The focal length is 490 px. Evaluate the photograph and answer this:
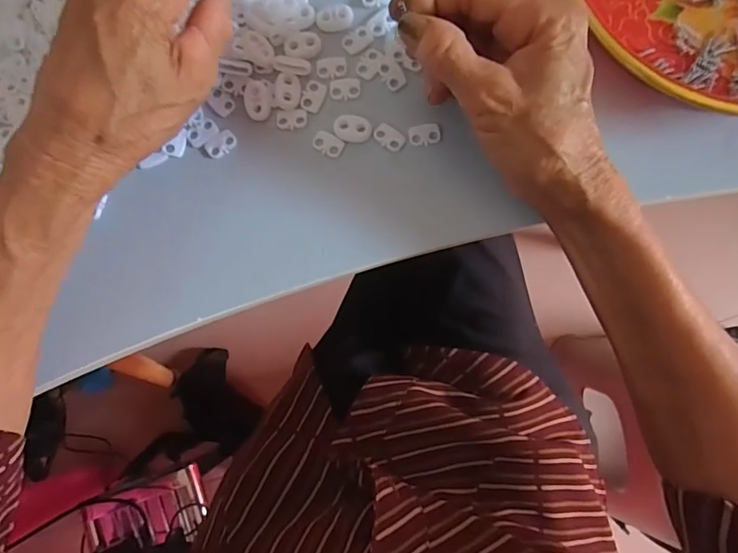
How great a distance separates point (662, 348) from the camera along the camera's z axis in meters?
0.24

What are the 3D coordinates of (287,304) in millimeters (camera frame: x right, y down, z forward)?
(-169, 57, 999)

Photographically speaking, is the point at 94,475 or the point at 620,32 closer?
the point at 620,32

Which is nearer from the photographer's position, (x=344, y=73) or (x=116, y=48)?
(x=116, y=48)

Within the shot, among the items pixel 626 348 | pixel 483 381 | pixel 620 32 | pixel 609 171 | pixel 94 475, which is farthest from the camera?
pixel 94 475

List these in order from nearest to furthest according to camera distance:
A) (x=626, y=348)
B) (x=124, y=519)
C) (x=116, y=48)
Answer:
(x=116, y=48), (x=626, y=348), (x=124, y=519)

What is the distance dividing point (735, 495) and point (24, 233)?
340 millimetres

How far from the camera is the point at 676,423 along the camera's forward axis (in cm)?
24.4

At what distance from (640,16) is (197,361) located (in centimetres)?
89.3

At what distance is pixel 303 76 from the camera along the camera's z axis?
11.25 inches

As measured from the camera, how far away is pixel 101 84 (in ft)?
0.66

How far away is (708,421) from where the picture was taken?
23.3cm

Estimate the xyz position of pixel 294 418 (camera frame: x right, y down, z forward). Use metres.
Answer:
(-0.061, 0.117, 0.398)

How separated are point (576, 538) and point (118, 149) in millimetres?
391

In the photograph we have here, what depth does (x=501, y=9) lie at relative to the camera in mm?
222

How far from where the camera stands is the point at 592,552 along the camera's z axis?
0.37 m

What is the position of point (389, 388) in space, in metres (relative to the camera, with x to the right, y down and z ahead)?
(0.016, 0.088, 0.382)

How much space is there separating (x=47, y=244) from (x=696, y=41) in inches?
13.82

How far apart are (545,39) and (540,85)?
23mm

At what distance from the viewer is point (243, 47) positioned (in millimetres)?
278

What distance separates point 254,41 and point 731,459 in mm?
326

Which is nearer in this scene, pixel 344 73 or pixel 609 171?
pixel 609 171

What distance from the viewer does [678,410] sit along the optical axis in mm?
242
